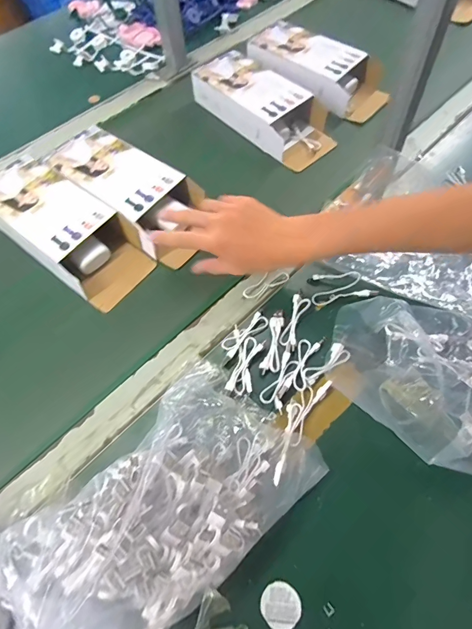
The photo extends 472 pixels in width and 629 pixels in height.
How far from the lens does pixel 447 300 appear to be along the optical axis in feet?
1.473

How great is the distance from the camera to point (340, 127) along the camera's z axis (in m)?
0.621

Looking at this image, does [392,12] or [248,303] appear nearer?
[248,303]

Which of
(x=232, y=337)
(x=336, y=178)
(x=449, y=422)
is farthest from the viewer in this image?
(x=336, y=178)

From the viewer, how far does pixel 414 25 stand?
0.377 metres

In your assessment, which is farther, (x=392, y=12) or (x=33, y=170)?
(x=392, y=12)

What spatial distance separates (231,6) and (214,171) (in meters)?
0.320

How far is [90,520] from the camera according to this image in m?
0.286

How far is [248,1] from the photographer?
2.538ft

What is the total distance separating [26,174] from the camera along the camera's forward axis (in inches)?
20.50

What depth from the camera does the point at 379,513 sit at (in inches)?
16.91

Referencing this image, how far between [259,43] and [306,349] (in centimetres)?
54.5

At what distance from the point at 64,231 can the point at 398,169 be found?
0.439 metres

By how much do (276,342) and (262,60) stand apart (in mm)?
508

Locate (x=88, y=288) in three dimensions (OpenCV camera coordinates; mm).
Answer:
(-188, -35, 490)

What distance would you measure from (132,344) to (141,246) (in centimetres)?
20.2

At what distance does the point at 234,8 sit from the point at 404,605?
970mm

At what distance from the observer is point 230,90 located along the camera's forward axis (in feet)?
1.921

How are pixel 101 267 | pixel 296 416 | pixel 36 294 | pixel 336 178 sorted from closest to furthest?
pixel 296 416, pixel 101 267, pixel 36 294, pixel 336 178

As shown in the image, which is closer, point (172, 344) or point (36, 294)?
point (172, 344)

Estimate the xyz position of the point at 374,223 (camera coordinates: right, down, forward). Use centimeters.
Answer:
(14.0, -9.2, 38.0)

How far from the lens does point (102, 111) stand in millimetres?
654

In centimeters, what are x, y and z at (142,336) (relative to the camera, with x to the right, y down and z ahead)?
(-15.9, 3.6, 65.2)
